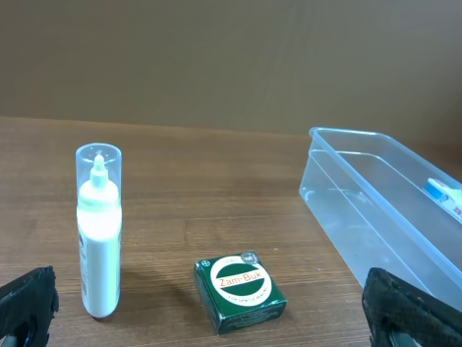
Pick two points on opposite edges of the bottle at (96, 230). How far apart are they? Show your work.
Physical size ~ 2.9 cm
Edges: (77, 231), (121, 230)
Size in the image = sqrt((121 - 77)**2 + (231 - 230)**2) = 44 px
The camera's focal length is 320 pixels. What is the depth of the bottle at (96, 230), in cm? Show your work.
Distance from the camera = focal length * physical size / size in the image = 320 * 2.9 / 44 = 21.1 cm
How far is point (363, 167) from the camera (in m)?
0.48
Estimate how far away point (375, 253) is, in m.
0.32
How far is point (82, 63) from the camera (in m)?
0.53
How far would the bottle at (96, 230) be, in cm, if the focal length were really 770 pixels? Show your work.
Distance from the camera = focal length * physical size / size in the image = 770 * 2.9 / 44 = 50.8 cm
